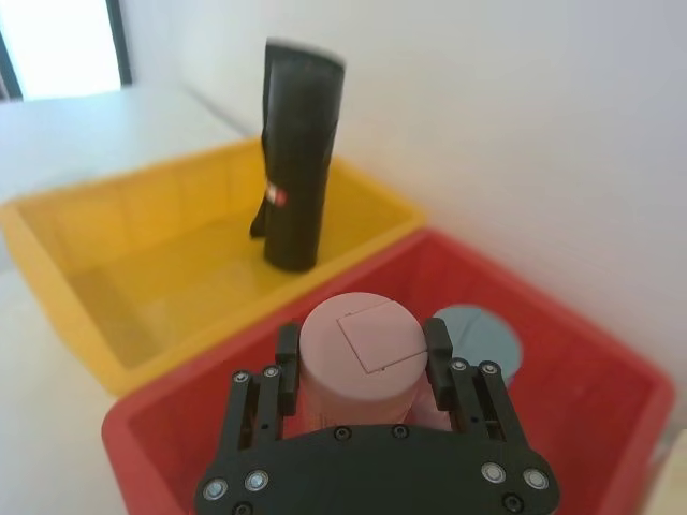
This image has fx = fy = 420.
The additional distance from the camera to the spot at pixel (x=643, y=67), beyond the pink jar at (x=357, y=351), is 0.06 m.
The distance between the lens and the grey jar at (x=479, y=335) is 0.20 m.
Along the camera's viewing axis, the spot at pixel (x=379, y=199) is 0.31 m out.
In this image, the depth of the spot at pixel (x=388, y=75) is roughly 0.34 m.
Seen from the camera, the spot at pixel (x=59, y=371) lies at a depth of 0.26 m.
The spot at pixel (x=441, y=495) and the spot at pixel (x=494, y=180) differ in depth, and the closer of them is the spot at pixel (x=441, y=495).
